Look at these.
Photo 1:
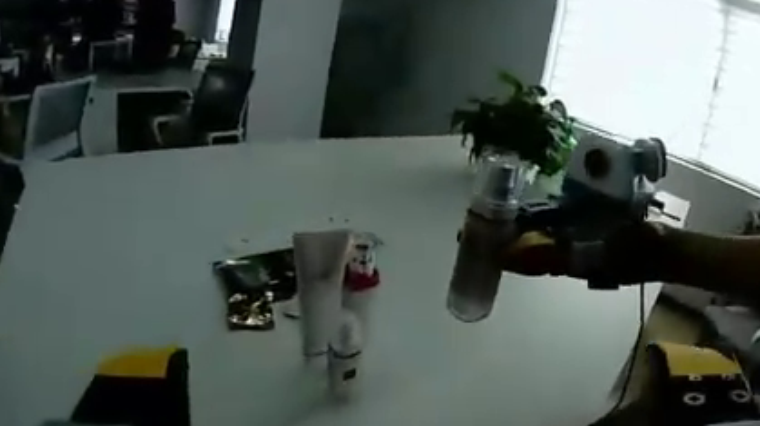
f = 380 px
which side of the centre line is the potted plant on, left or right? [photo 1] right
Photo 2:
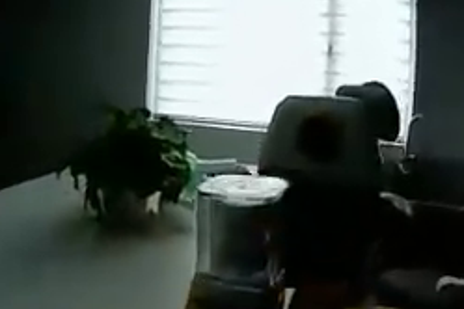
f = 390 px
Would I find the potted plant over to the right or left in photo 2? left
